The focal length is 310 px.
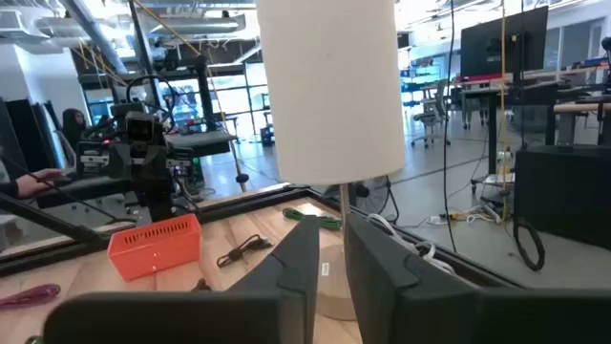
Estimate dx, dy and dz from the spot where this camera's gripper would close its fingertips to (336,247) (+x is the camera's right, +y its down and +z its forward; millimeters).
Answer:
(41, 95, 367)

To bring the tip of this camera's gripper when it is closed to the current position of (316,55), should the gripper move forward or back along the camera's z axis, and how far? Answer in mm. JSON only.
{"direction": "forward", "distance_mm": 190}

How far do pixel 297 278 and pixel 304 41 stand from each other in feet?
0.92

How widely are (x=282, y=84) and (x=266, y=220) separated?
43.8cm

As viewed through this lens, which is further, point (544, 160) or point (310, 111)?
point (544, 160)

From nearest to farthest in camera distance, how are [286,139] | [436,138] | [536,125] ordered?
[286,139] < [536,125] < [436,138]

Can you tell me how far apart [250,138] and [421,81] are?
288.3cm

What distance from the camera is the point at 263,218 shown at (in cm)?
72.8

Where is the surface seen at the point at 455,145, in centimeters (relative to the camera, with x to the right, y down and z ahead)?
(226.9, -42.0, 456.6)

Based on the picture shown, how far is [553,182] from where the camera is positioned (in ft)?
6.88

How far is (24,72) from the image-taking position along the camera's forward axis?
424.1 centimetres

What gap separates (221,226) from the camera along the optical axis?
2.310ft

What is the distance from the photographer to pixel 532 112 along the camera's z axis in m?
2.73

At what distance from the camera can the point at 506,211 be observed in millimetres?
2504

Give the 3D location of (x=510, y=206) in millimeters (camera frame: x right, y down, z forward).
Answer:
(1722, 272, 2545)

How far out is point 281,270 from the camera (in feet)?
0.21

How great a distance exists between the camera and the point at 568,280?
1721 millimetres

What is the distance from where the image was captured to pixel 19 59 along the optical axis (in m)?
4.19

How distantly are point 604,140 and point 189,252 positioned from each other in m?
2.87

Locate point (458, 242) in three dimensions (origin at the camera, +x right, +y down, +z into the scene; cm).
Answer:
(114.2, 49.9, 225.4)

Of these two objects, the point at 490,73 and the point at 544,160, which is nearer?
the point at 544,160

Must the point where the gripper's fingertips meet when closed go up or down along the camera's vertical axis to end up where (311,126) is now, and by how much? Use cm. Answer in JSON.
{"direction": "up", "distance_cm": 6.7}

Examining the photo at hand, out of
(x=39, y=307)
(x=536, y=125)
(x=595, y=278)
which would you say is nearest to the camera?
(x=39, y=307)

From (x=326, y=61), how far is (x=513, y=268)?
214.6 centimetres

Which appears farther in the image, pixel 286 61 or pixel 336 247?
pixel 336 247

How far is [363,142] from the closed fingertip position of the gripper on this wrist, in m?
0.21

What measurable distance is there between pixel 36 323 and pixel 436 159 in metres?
4.77
